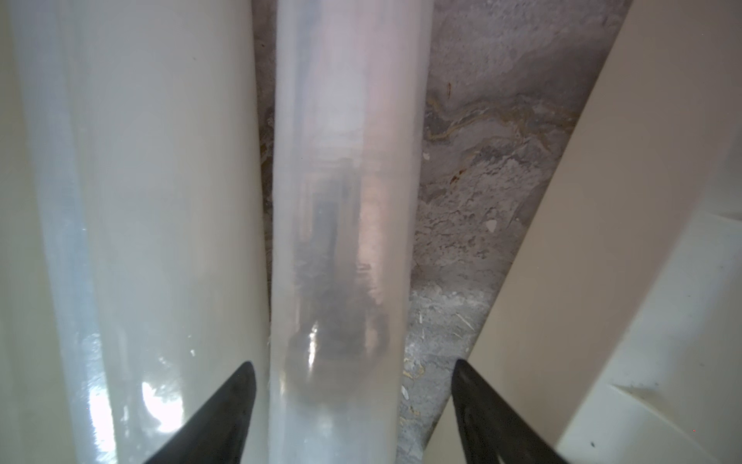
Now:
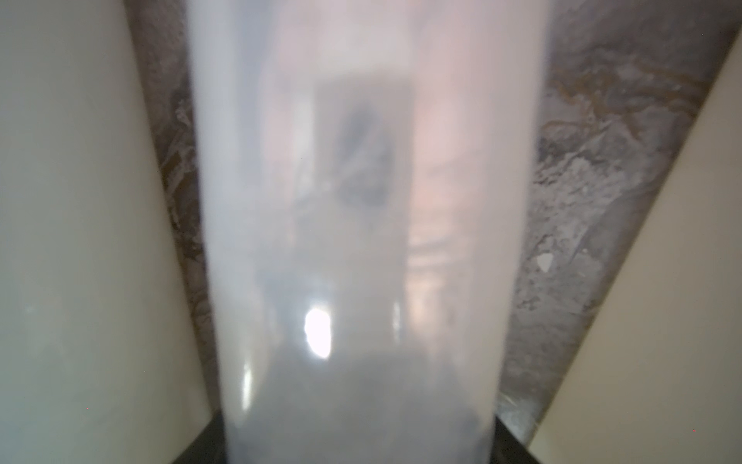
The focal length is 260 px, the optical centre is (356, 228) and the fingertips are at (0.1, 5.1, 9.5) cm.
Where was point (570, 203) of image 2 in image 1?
[507, 187]
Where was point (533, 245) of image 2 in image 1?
[484, 214]
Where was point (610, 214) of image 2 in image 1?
[532, 196]
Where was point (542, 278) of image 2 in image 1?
[489, 236]
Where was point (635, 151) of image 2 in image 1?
[546, 156]
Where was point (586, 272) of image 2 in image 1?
[518, 234]
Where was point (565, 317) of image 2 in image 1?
[505, 264]
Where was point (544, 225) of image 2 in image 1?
[490, 201]
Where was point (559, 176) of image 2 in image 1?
[499, 170]
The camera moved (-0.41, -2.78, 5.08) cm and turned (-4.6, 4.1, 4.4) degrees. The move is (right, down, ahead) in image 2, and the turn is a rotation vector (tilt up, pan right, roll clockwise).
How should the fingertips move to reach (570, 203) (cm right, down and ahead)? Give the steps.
Match in image 1: (507, 187)
Lens distortion: small
Corrected for the turn = (507, 187) rotated by (4.6, -4.1, -4.4) degrees = (481, 157)
Disparity in x = 481 - 570 = -89 px
Pixels from centre = 481 - 356 = 125 px
Depth = (focal length × move right - pixels from centre × move ahead) / disparity = (260 × (-0.41) - 125 × 5.08) / (-89) = (-106.6 - 635) / (-89) = -741.6 / (-89) = 8.3 cm
Right of the camera = (x - centre x) × depth / focal length = (570 - 356) × 8.3 / 260 = 6.8 cm
Down from the camera = (y - centre y) × depth / focal length = (203 - 228) × 8.3 / 260 = -0.8 cm
From the fingertips = (right, down, depth) - fingertips = (6.8, -0.8, 8.3) - (0.1, 5.1, 9.5) = (6.7, -5.9, -1.2) cm
Would closing now pinch that exact spot? no
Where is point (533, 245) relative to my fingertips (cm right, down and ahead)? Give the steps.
Match in image 1: (484, 214)
Lens distortion: small
Corrected for the turn = (484, 214) rotated by (4.6, -4.1, -4.4) degrees = (460, 185)
Disparity in x = 460 - 533 = -73 px
Pixels from centre = 460 - 356 = 104 px
Depth = (focal length × move right - pixels from centre × move ahead) / disparity = (260 × (-0.41) - 104 × 5.08) / (-73) = (-106.6 - 528.32) / (-73) = -634.92 / (-73) = 8.7 cm
Right of the camera = (x - centre x) × depth / focal length = (533 - 356) × 8.7 / 260 = 5.9 cm
Down from the camera = (y - centre y) × depth / focal length = (245 - 228) × 8.7 / 260 = 0.6 cm
From the fingertips = (right, down, depth) - fingertips = (5.9, 0.6, 8.7) - (0.1, 5.1, 9.5) = (5.8, -4.5, -0.8) cm
Would closing now pinch that exact spot? no
